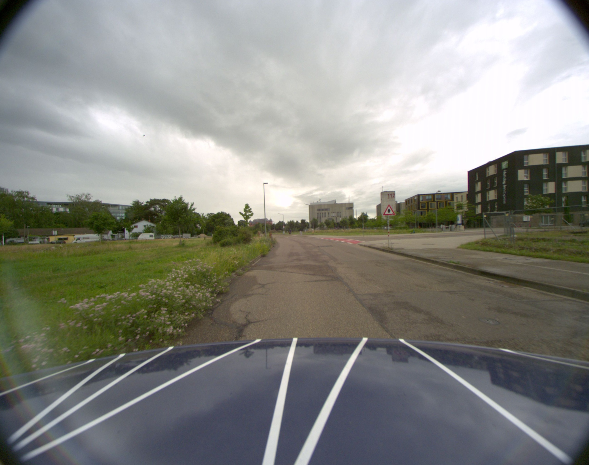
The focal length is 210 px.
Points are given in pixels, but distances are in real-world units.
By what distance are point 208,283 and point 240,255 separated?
14.5 feet

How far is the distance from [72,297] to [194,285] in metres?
2.86

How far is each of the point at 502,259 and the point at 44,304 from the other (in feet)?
49.8

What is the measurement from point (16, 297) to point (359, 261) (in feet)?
39.7

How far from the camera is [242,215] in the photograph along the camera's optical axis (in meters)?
29.2

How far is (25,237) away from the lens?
64.3 m

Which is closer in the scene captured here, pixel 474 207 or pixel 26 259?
pixel 26 259

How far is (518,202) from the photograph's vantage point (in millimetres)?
43856

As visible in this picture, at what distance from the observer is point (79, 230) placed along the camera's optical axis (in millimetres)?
71274

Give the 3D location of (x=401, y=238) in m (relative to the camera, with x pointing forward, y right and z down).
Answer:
(30.91, 15.77, 0.53)

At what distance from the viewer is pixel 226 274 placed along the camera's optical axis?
698cm

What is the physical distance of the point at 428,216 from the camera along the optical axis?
7175 centimetres

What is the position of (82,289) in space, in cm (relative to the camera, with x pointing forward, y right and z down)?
(579, -597, 153)

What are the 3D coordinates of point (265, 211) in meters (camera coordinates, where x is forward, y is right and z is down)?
(28.11, -4.13, -3.21)

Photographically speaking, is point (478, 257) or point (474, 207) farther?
point (474, 207)

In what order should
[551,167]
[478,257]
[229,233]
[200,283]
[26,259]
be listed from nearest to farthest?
[200,283], [478,257], [26,259], [229,233], [551,167]

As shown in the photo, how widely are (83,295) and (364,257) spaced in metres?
11.8

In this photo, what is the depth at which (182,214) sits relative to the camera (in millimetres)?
20932

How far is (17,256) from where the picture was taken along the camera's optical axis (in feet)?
44.8

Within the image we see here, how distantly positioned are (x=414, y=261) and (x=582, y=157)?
209 feet

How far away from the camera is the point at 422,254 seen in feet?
38.7

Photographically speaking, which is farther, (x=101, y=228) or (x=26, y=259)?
(x=101, y=228)

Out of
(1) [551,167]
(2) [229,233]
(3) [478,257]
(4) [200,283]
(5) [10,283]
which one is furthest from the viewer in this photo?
(1) [551,167]
